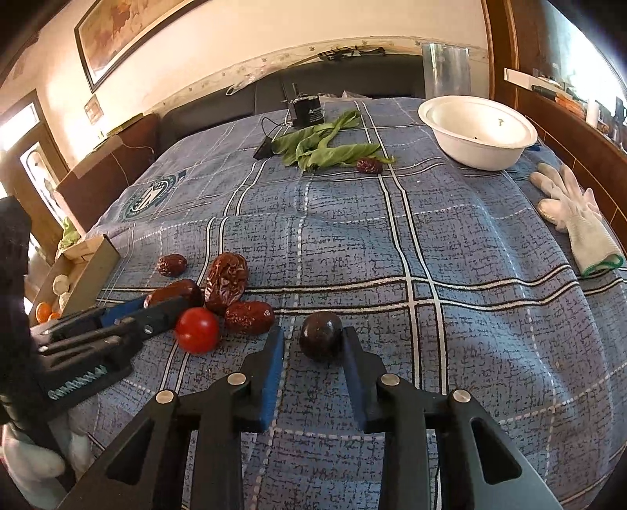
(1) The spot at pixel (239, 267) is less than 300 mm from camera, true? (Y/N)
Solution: Y
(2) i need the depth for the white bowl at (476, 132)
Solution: about 220 mm
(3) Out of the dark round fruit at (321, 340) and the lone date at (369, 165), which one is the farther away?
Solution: the lone date
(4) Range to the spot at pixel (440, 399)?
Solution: about 63 mm
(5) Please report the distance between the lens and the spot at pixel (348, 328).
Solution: about 112 mm
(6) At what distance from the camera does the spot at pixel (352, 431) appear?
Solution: about 95 mm
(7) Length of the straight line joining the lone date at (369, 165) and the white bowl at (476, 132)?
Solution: about 176 mm
